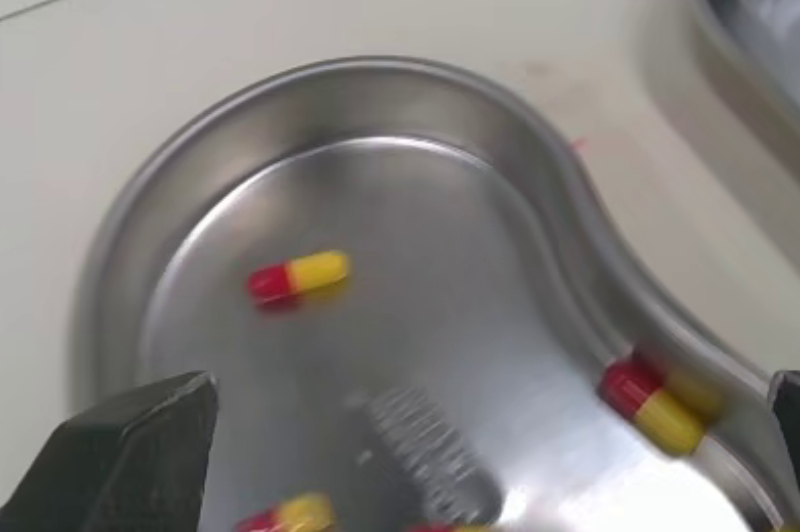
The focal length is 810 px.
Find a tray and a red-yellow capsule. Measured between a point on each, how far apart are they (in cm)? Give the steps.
Tray: pixel (424, 391), depth ~ 16.8 cm
Red-yellow capsule: pixel (635, 391), depth ~ 15.8 cm
Gap in the image plane ~ 4.1 cm
Depth gap = 16.8 - 15.8 = 1.0 cm
Total distance = sqrt(gap in the image plane**2 + depth gap**2) = sqrt(4.1**2 + 1.0**2) = 4.2 cm
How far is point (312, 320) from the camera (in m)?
0.178
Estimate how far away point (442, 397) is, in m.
0.167
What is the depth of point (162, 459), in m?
0.081
